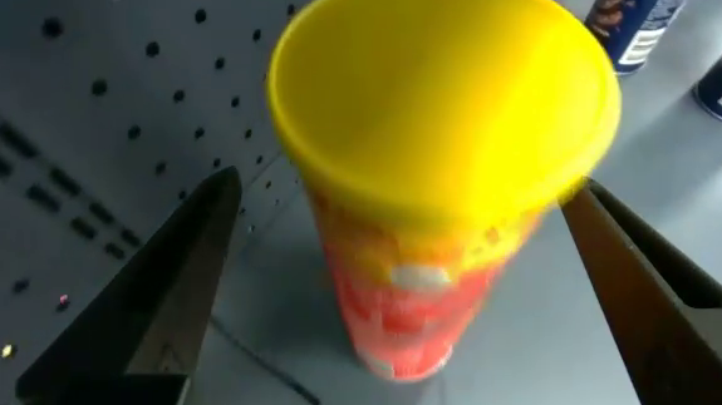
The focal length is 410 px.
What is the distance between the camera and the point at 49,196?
169mm

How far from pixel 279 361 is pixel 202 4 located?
0.201 m

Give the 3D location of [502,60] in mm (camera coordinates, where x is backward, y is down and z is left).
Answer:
(-83, -29, -29)

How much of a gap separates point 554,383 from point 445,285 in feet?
0.610

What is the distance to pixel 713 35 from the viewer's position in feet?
1.299

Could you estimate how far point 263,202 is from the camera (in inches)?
11.42

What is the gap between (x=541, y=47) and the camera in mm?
84

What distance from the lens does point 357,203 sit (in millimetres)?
73

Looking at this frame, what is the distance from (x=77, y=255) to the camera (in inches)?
7.56

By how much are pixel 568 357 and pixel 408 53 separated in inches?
9.18

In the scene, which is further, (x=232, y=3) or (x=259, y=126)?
(x=259, y=126)

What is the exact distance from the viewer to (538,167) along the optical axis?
0.072 metres

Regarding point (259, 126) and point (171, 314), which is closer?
point (171, 314)

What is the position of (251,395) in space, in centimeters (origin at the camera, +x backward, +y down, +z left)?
(-24.8, 11.6, 6.5)

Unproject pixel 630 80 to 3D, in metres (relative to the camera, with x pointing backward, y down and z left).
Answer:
(-0.367, -0.110, -0.245)

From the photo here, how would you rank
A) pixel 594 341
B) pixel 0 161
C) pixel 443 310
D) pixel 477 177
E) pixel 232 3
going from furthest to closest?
1. pixel 594 341
2. pixel 232 3
3. pixel 0 161
4. pixel 443 310
5. pixel 477 177

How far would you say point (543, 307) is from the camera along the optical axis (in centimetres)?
26.2

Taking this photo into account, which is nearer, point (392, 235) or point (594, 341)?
point (392, 235)

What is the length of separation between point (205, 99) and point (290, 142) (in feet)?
0.507

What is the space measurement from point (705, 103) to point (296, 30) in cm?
40.1

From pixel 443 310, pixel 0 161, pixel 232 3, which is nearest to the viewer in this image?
pixel 443 310

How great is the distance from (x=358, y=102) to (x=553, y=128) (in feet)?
0.120

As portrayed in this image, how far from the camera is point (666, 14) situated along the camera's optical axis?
1.036 ft
